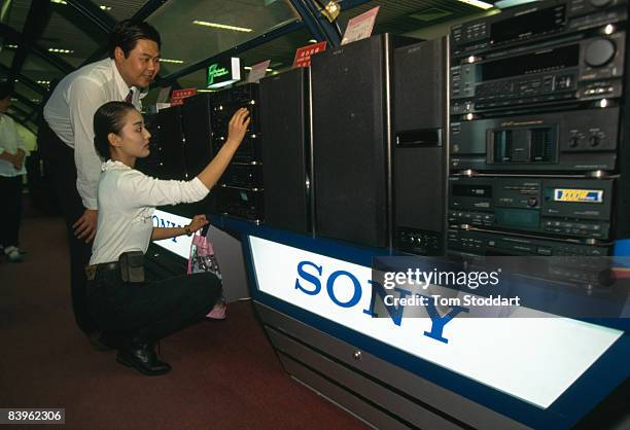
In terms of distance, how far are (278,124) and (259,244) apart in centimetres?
46

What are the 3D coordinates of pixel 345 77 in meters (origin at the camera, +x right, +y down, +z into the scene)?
(0.07, -0.34, 1.06)

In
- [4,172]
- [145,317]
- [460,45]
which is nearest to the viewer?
[460,45]

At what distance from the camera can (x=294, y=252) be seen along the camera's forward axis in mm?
1370

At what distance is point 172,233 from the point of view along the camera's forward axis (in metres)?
1.81

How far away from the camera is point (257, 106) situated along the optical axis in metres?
1.44

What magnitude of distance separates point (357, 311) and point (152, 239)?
40.4 inches

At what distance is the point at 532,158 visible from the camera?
0.77 metres

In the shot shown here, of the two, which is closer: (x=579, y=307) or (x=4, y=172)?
(x=579, y=307)

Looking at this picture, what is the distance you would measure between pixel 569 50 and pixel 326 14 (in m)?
1.32

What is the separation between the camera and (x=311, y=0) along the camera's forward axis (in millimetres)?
1844

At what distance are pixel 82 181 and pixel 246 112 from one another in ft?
2.33

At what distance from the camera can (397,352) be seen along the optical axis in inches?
42.7

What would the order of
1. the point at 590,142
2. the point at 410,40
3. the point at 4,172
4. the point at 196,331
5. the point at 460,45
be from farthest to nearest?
the point at 4,172, the point at 196,331, the point at 410,40, the point at 460,45, the point at 590,142

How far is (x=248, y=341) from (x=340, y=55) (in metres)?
1.31

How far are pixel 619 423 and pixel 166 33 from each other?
696 centimetres

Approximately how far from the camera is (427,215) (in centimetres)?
95

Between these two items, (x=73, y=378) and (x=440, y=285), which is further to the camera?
(x=73, y=378)

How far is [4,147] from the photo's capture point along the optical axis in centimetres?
346

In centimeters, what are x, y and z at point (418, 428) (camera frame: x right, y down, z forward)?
(26, 53, 108)

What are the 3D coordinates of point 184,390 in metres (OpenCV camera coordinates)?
(-0.46, 0.61, 1.51)

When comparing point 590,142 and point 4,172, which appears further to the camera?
point 4,172

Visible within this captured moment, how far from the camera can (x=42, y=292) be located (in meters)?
2.74
